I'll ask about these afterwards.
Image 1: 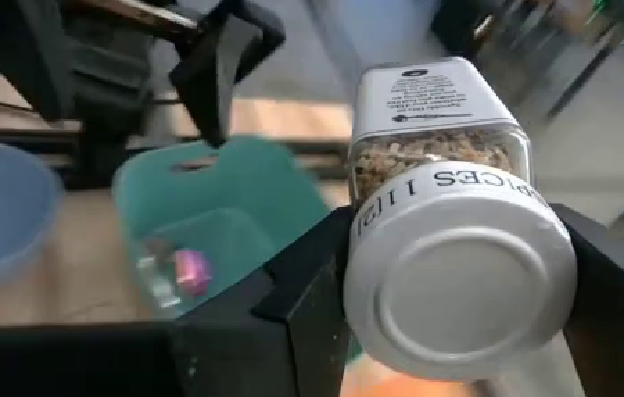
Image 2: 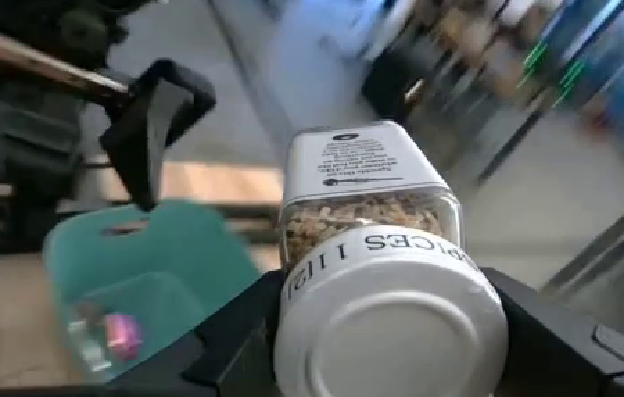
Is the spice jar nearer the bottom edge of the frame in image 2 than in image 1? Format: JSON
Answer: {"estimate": "yes"}
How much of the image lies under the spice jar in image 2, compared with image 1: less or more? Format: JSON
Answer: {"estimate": "less"}
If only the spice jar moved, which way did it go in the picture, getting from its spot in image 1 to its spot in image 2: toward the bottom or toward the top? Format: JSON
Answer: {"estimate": "toward the bottom"}
